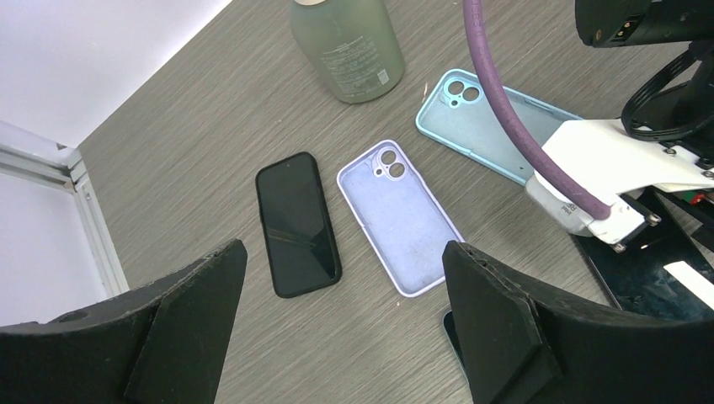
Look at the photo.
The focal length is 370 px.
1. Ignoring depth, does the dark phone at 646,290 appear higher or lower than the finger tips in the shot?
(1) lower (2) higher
1
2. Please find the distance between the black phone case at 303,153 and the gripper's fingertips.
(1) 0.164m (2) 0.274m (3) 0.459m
2
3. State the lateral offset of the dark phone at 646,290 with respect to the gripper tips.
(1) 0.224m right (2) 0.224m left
1
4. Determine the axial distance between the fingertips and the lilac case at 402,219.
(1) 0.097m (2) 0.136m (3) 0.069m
2
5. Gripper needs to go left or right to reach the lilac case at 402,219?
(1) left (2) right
2
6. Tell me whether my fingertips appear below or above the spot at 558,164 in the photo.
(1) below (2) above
1
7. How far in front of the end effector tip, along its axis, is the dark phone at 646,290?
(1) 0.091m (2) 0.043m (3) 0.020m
2
